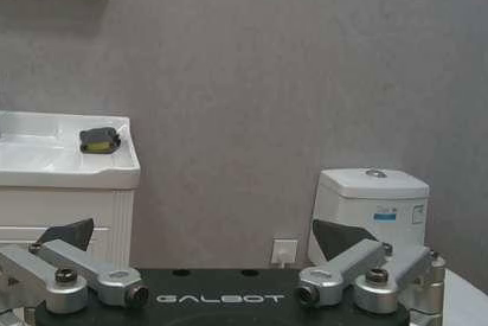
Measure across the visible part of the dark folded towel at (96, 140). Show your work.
Physical span ≈ 10.4 cm
Edge pixels: (79, 140), (120, 140)
Span in pixels = 120 - 79 = 41 px
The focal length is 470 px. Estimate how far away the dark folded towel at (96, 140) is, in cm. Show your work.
Depth = focal length · physical span / span in pixels = 470 · 10.4 / 41 = 119.2 cm
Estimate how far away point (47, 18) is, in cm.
126.1
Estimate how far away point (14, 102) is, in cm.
129.6
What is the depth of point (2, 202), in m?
0.910
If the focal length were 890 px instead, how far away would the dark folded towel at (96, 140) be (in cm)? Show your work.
Depth = focal length · physical span / span in pixels = 890 · 10.4 / 41 = 225.8 cm
